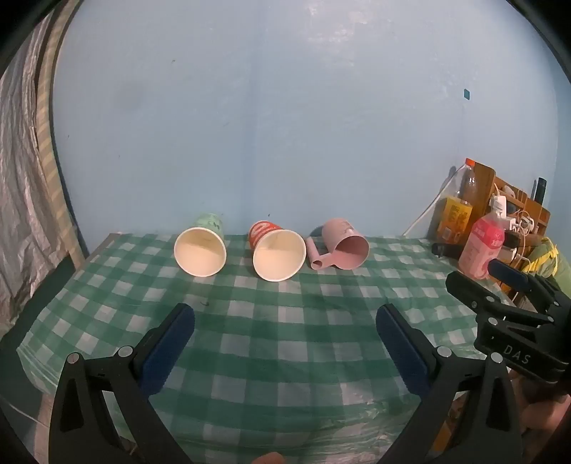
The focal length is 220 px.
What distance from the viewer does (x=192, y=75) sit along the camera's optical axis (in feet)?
1.019

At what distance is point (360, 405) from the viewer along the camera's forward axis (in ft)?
0.580

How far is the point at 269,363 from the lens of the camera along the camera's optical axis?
22.4 centimetres

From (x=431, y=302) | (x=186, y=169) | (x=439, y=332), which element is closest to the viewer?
(x=439, y=332)

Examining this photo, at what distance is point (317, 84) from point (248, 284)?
399mm

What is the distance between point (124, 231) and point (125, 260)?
143mm

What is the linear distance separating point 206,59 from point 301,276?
1.511ft

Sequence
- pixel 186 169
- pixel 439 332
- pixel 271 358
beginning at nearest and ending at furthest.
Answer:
pixel 271 358 → pixel 439 332 → pixel 186 169

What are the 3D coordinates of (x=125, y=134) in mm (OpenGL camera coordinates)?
(-345, 230, -339)

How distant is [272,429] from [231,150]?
1.469ft

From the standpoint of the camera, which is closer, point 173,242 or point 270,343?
point 270,343

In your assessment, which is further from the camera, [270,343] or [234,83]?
[234,83]

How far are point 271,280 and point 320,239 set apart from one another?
0.638 ft

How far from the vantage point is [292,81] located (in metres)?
0.345

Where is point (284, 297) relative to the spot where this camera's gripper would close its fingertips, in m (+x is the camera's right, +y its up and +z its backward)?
(0.000, -0.051, -0.197)

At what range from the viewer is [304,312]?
30.2 centimetres

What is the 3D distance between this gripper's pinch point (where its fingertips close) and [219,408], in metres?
0.153

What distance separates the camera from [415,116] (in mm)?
393

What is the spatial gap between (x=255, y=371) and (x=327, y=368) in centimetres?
8.4

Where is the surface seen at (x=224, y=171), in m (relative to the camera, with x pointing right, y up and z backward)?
(-0.123, 0.141, -0.420)

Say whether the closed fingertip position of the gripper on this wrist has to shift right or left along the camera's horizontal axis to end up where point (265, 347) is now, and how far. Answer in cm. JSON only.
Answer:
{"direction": "left", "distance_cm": 2.3}

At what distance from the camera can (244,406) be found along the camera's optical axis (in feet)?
0.567

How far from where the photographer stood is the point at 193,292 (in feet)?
1.023

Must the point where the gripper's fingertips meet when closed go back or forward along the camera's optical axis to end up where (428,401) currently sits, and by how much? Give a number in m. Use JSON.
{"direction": "back", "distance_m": 0.091}

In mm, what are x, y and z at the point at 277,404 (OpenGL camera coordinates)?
(-8, -167, -179)

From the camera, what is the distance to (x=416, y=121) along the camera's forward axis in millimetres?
400

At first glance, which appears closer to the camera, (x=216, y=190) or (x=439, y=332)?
(x=439, y=332)
